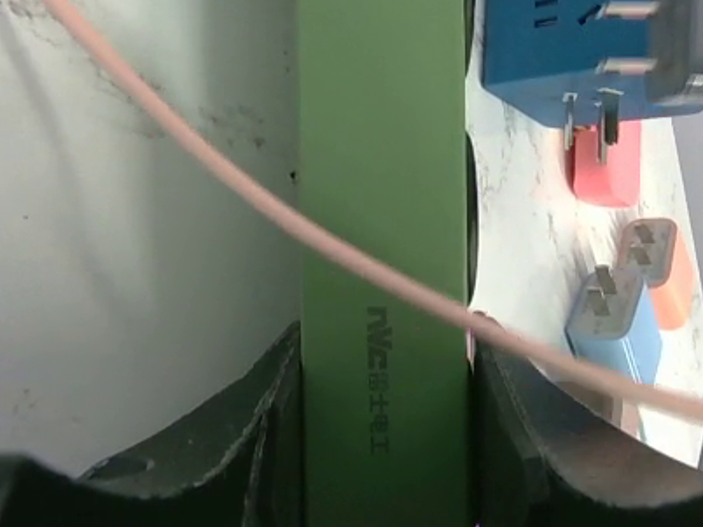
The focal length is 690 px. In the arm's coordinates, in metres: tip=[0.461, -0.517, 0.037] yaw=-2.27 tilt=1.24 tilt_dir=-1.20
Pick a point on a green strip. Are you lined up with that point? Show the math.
Green strip: at (382, 72)
Spot straight below the gripper: (321, 330)
Gap right in the picture ≈ -0.037 m (measured parallel to the ground, though from here the point appears right of the landing spot)
Gap up in the picture ≈ 0.041 m
Picture right, in the arm's axes = (cos(yaw), sin(yaw)) = (cos(-2.27), sin(-2.27)) = (-0.644, -0.765)
Picture up, in the arm's axes = (-sin(yaw), cos(yaw)) = (0.765, -0.644)
Move = gap right * picture right + gap up * picture up = -0.037 * (-0.644, -0.765) + 0.041 * (0.765, -0.644) = (0.055, 0.002) m
Target = tip + move = (0.461, -0.517) + (0.055, 0.002) = (0.516, -0.515) m
Distance to move = sqrt(0.055^2 + 0.002^2) = 0.055 m
Lined up (within 0.02 m)? 0.055 >= 0.02, so no
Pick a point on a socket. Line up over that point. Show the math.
Socket: at (654, 247)
Spot straight below the gripper: (321, 330)
Gap right in the picture ≈ 0.225 m
Gap up in the picture ≈ 0.036 m
Picture right, in the arm's axes = (cos(yaw), sin(yaw)) = (cos(-2.27), sin(-2.27)) = (-0.644, -0.765)
Picture up, in the arm's axes = (-sin(yaw), cos(yaw)) = (0.765, -0.644)
Move = gap right * picture right + gap up * picture up = 0.225 * (-0.644, -0.765) + 0.036 * (0.765, -0.644) = (-0.117, -0.195) m
Target = tip + move = (0.461, -0.517) + (-0.117, -0.195) = (0.344, -0.712) m
Distance to move = sqrt((-0.117)^2 + (-0.195)^2) = 0.227 m
Lined up already (within 0.02 m)? 0.227 >= 0.02, so no
